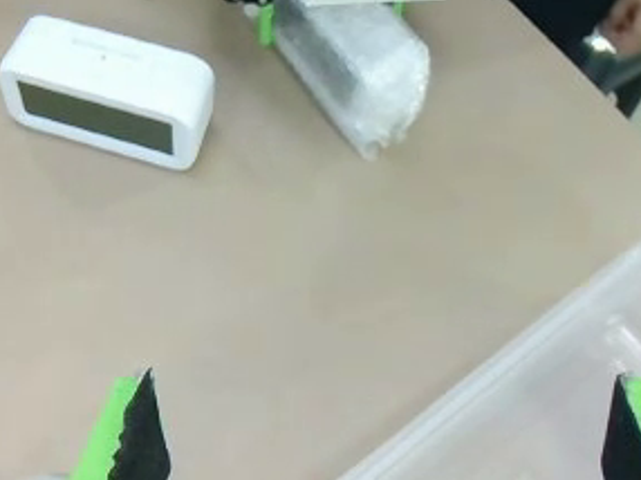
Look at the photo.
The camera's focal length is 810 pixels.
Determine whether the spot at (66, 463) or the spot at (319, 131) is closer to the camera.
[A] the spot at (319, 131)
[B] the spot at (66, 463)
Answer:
[B] the spot at (66, 463)
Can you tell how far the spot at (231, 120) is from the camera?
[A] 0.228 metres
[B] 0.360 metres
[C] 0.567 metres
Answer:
[C] 0.567 metres
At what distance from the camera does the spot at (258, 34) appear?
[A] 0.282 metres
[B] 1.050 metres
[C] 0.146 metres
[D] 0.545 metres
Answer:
[D] 0.545 metres
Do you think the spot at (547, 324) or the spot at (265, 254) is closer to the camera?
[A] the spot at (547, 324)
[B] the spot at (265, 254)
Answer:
[A] the spot at (547, 324)
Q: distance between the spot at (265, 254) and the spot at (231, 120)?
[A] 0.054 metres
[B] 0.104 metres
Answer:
[B] 0.104 metres
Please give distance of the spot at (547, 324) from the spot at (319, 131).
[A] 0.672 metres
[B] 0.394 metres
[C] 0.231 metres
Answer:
[C] 0.231 metres
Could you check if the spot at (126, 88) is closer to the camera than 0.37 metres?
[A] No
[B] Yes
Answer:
[A] No
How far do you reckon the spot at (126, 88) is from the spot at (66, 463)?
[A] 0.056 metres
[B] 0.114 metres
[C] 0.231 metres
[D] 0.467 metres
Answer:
[C] 0.231 metres
